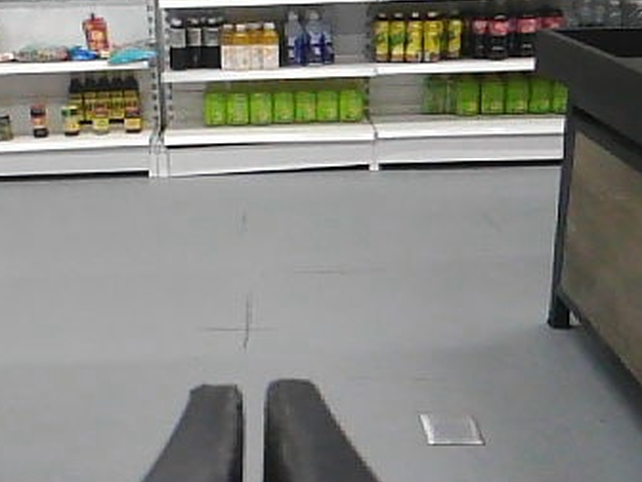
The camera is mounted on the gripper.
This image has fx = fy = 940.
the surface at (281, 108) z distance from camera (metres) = 4.03
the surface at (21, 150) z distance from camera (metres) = 3.82
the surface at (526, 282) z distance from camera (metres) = 2.79
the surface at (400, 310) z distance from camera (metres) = 2.60
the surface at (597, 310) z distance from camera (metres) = 2.19
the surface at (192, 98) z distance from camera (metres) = 4.10
